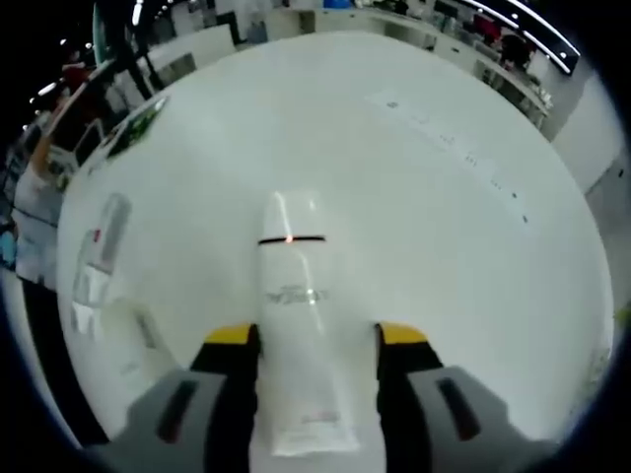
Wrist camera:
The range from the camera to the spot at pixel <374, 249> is 6 in.
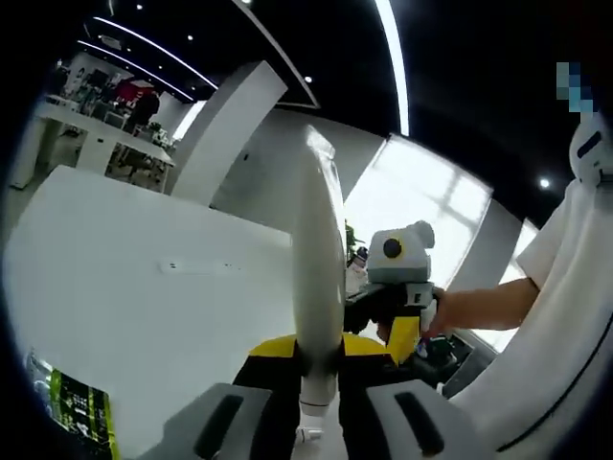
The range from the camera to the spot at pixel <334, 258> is 3 in.
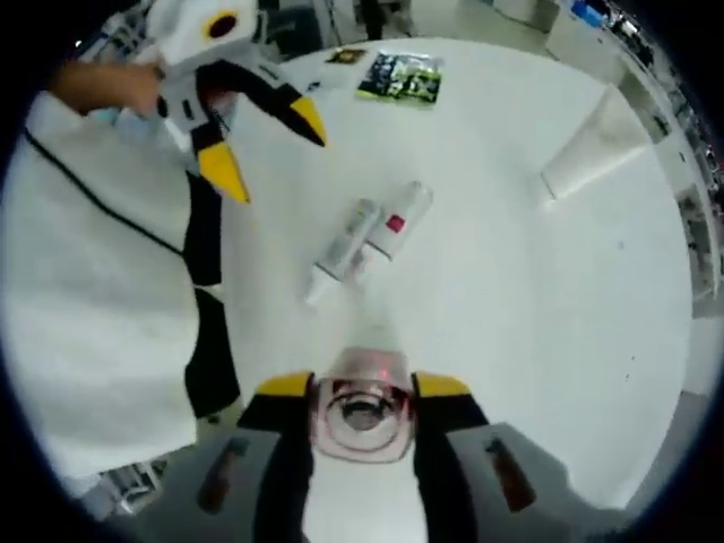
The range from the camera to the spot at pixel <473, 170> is 10 in.
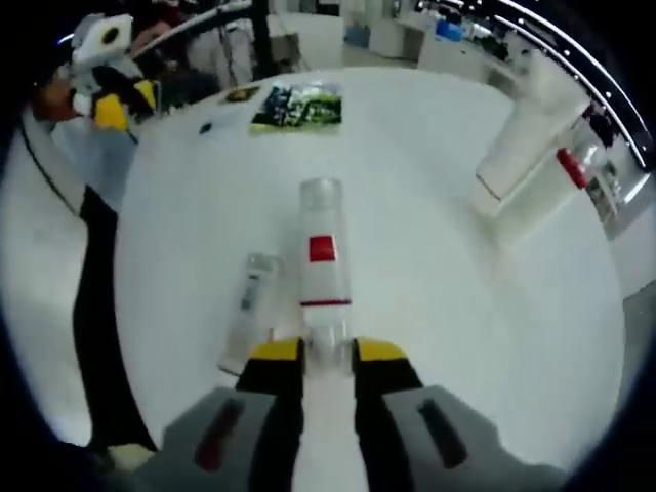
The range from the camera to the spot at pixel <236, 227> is 7 in.
